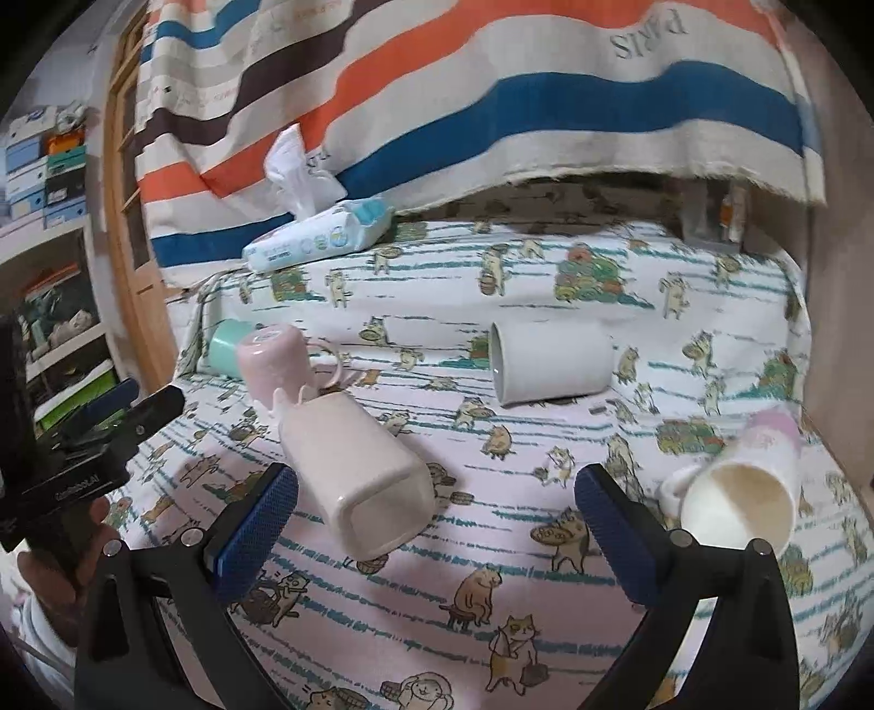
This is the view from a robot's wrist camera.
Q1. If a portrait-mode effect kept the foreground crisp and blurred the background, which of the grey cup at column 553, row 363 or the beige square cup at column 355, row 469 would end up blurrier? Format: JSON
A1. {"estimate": "the grey cup"}

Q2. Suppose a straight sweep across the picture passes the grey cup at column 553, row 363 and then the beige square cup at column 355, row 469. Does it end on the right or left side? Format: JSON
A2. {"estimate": "left"}

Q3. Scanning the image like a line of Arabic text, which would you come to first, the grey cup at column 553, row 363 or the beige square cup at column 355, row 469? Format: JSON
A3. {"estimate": "the grey cup"}

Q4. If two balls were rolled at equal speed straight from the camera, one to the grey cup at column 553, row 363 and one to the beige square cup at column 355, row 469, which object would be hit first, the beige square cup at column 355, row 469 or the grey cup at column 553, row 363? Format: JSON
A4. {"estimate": "the beige square cup"}

